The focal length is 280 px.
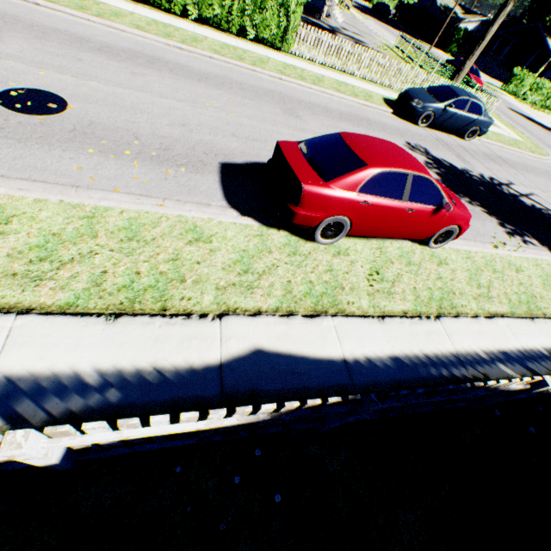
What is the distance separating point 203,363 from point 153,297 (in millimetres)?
1132

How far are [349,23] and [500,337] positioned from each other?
122ft

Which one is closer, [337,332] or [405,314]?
[337,332]

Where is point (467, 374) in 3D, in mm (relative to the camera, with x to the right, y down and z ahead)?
(3129, 1624, 4500)

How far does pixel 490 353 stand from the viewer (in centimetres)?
497

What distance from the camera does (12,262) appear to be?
11.2 feet

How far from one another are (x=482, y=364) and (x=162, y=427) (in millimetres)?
5193

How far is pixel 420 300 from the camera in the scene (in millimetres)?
5281

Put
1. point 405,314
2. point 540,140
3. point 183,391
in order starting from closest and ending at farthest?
point 183,391 → point 405,314 → point 540,140

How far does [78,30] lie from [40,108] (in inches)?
198

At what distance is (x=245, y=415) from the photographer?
2.21 metres

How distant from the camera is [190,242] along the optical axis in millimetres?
4453

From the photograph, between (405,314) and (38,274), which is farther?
(405,314)

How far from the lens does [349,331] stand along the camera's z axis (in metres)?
4.33

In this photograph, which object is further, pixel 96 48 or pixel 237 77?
pixel 237 77

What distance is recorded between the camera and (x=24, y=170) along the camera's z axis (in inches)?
176

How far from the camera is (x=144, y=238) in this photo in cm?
422

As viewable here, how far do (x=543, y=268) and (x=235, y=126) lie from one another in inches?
369

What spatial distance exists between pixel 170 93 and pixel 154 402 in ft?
26.3

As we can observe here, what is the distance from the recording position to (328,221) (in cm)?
493

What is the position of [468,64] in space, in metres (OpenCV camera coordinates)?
(12.28, -13.43, 17.50)

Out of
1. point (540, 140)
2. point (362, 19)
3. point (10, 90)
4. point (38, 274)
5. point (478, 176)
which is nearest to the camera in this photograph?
point (38, 274)

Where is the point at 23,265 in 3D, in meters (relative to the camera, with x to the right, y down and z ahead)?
(-3.13, -0.12, 3.43)
